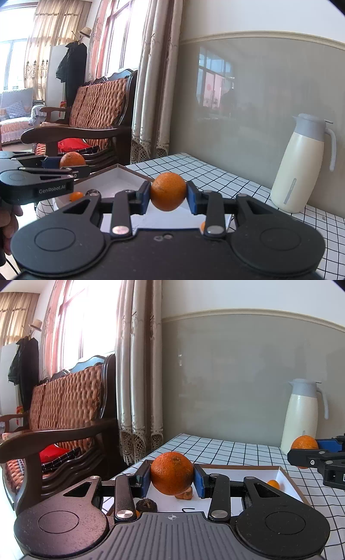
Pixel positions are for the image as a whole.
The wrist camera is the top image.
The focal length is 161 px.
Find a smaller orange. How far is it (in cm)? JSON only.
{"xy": [168, 192], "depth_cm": 11.8}
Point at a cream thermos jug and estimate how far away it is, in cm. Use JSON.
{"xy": [300, 163], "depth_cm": 31.0}
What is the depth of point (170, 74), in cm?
67.5
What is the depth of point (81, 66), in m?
1.789
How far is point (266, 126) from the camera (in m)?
0.480
